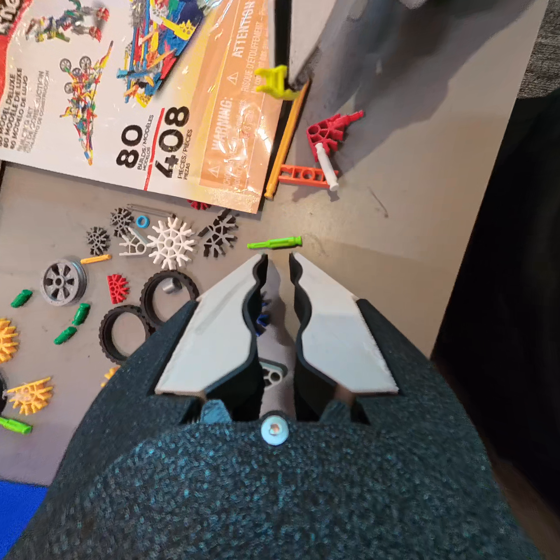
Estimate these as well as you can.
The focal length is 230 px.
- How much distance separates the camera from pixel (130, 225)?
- 0.182 m
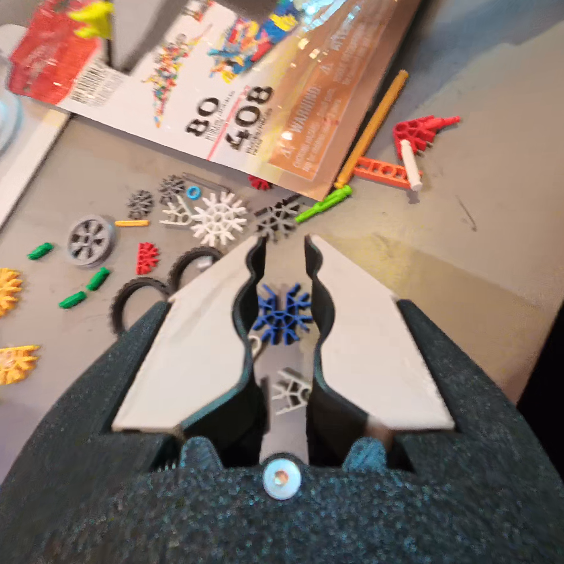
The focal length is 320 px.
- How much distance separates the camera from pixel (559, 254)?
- 0.157 m
